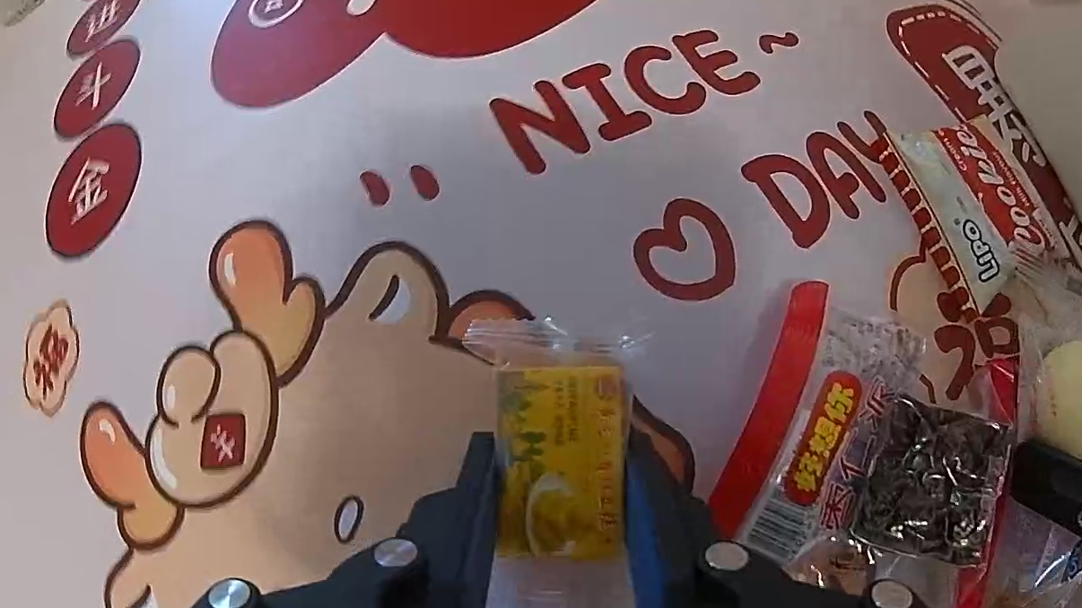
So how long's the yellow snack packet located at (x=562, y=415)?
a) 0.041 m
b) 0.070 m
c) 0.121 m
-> a
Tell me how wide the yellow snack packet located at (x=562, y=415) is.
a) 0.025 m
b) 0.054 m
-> a
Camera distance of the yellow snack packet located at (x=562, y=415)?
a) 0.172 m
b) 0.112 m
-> b
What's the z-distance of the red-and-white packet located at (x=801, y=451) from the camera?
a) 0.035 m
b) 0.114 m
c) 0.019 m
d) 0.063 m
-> b
